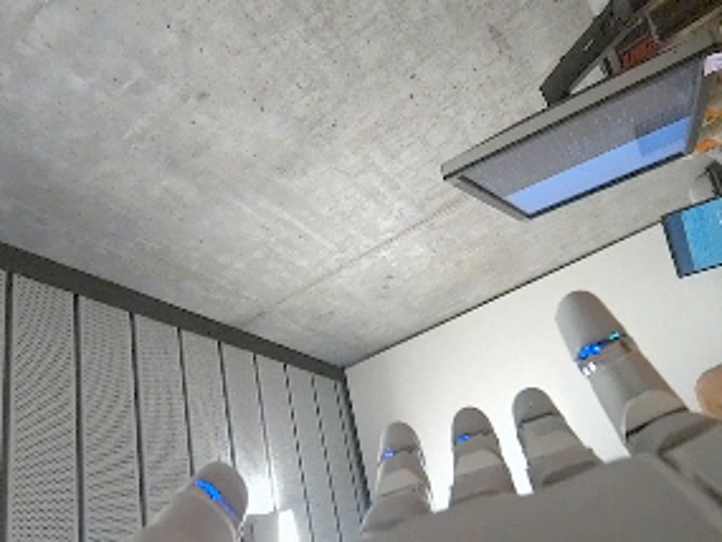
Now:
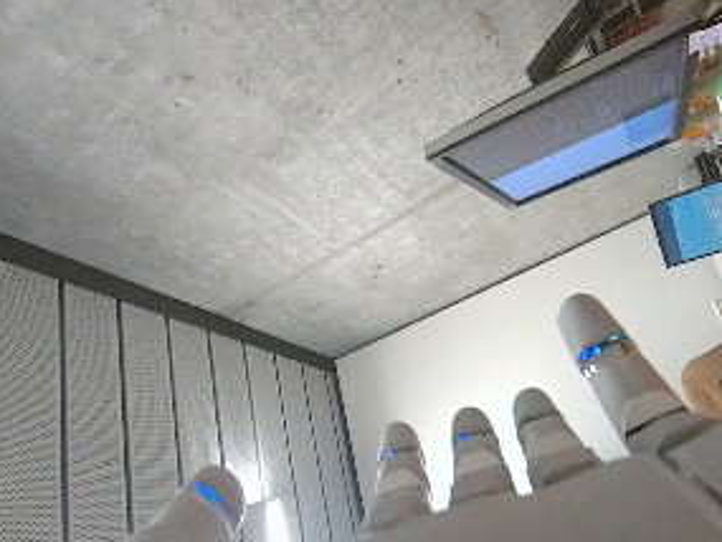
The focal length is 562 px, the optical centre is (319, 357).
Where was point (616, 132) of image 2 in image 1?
[630, 148]
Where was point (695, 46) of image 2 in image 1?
[711, 67]
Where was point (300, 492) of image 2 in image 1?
[310, 497]
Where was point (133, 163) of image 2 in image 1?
[148, 179]
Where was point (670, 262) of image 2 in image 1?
[682, 272]
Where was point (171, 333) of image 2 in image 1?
[183, 344]
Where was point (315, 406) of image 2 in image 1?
[325, 416]
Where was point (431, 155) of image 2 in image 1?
[448, 174]
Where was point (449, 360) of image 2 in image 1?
[458, 368]
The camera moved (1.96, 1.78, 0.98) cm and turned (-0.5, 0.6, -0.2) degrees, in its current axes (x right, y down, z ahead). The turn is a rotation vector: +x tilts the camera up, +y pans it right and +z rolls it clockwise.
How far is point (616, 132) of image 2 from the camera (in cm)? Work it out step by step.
In image 1: (630, 148)
Lens distortion: small, but non-square pixels can throw off triangulation
Depth ~ 106.8 cm
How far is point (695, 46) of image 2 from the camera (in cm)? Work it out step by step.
In image 1: (711, 67)
Lens distortion: small, but non-square pixels can throw off triangulation
Depth ~ 76.1 cm
